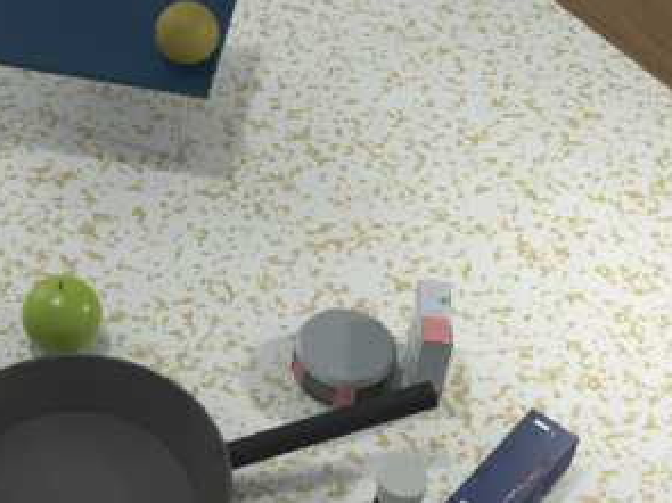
Can you tell how far the point at (427, 374) is from the camera? Answer: 4.2ft
Please give distance of the point at (427, 374) from the can at (342, 358). Answer: 0.2ft
How far is the point at (174, 385) from me, looking through this camera? Answer: 4.0ft
distance from the point at (472, 160) to the point at (119, 306)? Answer: 1.3ft
Looking from the camera, how much further away is the point at (472, 160) than the can at (342, 358)? Answer: 0.8ft
Between the point at (174, 385) and the point at (48, 167), how far is it? Answer: 1.0ft
What depth would a depth sensor at the camera report for the point at (126, 376)? Answer: 4.1ft
